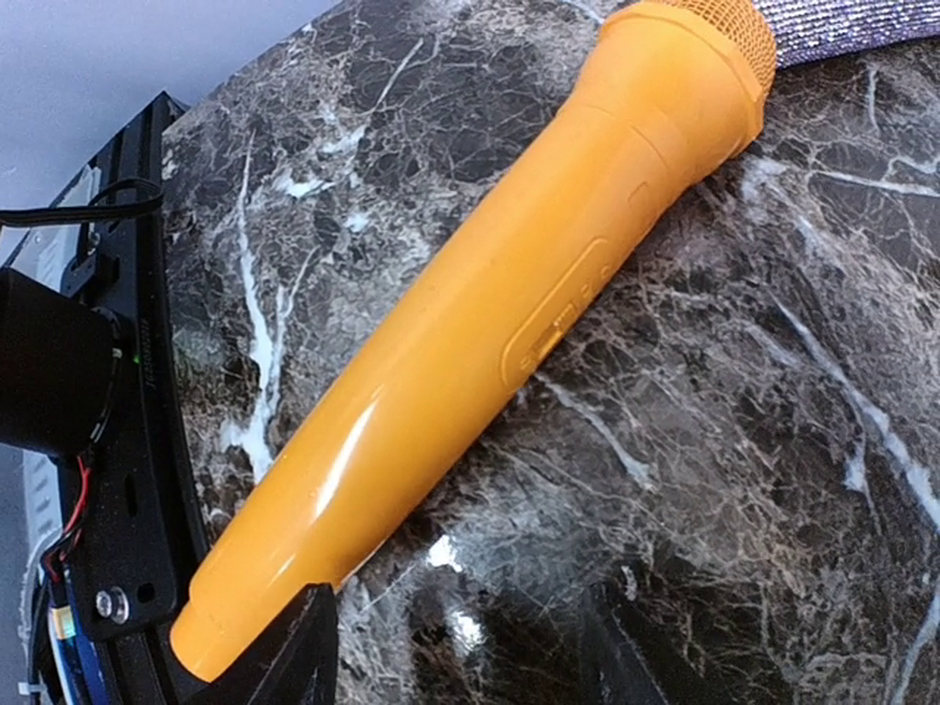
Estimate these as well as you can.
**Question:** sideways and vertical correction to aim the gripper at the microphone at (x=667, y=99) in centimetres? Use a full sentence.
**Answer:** The planar move that aligns the end effector with the microphone at (x=667, y=99) is 4.8 centimetres to the right and 9.8 centimetres up.

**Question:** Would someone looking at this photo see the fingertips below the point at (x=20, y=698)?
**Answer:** No.

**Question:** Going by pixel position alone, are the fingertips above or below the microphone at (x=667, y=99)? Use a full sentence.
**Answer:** In the shot, the fingertips are below the microphone at (x=667, y=99).

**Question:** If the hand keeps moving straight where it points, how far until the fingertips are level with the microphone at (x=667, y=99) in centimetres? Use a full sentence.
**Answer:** The axial distance from the jaws to the microphone at (x=667, y=99) is 5.4 centimetres.

